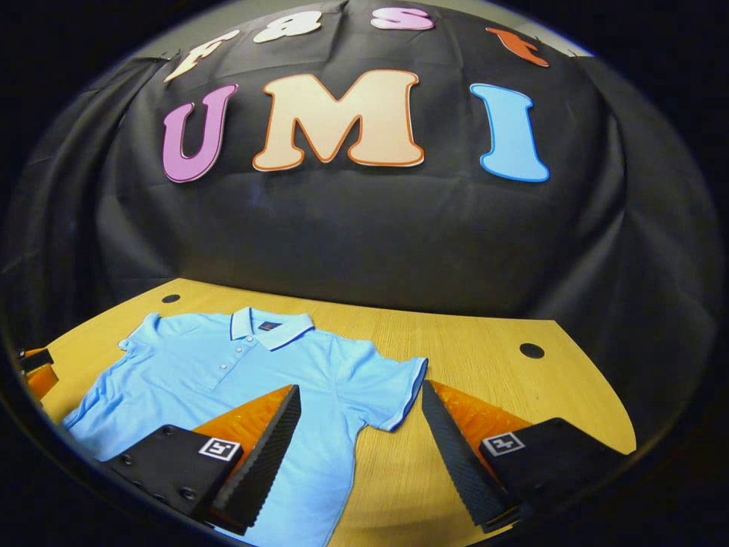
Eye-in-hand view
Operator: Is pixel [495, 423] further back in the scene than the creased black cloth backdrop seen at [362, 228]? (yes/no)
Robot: no
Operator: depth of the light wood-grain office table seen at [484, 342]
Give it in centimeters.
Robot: 40.6 cm
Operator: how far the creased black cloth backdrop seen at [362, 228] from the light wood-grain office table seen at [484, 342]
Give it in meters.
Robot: 0.352 m
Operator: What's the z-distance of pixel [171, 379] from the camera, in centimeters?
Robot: 24.5 cm
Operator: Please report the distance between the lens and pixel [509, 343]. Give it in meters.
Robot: 0.395 m
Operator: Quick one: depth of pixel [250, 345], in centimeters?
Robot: 37.0 cm
